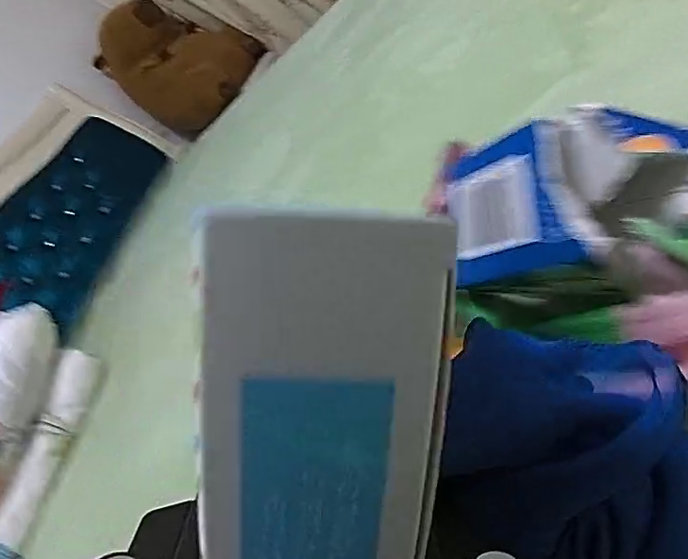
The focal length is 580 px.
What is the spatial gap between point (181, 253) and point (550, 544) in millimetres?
1047

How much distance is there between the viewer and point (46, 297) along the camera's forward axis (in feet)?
5.10

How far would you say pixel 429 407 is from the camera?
69mm

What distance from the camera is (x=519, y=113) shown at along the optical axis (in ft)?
1.26

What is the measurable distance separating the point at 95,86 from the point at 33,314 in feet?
4.57

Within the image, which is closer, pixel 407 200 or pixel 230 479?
pixel 230 479

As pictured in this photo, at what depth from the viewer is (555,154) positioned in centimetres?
16.8

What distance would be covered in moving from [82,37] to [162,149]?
2.149ft

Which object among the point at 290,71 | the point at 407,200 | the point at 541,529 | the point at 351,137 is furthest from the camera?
the point at 290,71

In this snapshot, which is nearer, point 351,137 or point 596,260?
point 596,260

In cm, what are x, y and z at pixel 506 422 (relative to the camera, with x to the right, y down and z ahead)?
(3.1, 2.6, 10.4)

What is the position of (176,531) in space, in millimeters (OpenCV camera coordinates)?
(-27, 41, 85)

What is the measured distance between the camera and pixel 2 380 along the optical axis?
3.036ft

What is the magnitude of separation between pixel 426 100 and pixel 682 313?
44.1cm

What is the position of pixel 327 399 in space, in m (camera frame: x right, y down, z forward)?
(-0.002, 0.014, 0.068)

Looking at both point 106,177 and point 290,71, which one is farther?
point 106,177

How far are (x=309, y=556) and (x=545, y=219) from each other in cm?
12.7

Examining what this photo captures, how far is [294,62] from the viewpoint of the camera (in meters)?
1.38

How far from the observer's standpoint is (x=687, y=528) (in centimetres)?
10.9

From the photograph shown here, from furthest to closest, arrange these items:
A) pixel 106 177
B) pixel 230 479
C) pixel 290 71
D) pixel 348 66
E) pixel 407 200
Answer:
1. pixel 106 177
2. pixel 290 71
3. pixel 348 66
4. pixel 407 200
5. pixel 230 479

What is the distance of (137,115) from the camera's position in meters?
2.11

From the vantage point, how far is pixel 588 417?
0.11m

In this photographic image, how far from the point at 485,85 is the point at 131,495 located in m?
0.54
